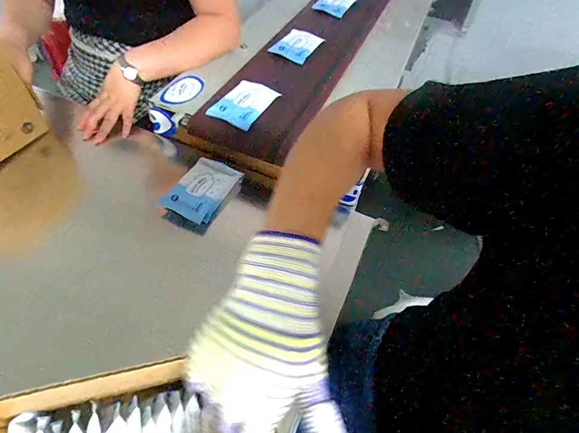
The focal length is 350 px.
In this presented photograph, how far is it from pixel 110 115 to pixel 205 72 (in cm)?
34.0

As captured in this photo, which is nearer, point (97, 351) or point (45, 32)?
point (97, 351)

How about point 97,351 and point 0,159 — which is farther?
point 97,351

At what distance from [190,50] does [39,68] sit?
0.493 meters

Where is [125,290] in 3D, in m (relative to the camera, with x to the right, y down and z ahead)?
(-0.418, 0.189, 0.880)

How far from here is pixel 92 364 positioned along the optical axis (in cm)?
84.5

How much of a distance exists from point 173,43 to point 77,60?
0.288 meters

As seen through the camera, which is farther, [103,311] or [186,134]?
[103,311]

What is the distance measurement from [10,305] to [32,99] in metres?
0.464

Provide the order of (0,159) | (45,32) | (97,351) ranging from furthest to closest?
1. (45,32)
2. (97,351)
3. (0,159)

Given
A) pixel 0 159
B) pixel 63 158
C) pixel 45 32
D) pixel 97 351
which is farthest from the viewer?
pixel 45 32

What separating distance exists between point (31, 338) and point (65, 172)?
393 mm

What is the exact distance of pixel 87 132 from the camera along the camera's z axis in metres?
0.743

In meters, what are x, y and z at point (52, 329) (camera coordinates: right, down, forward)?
(-0.563, 0.270, 0.820)

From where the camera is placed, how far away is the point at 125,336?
34.40 inches

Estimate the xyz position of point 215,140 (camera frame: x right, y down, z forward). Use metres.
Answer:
(-0.149, -0.154, 0.694)

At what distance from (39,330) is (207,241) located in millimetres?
436

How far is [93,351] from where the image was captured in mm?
848

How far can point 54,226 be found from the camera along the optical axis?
2.666 ft

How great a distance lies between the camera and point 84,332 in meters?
0.845

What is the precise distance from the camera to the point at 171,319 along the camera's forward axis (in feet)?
2.969

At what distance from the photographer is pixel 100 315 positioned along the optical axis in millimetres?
860

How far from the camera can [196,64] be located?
95.8 centimetres
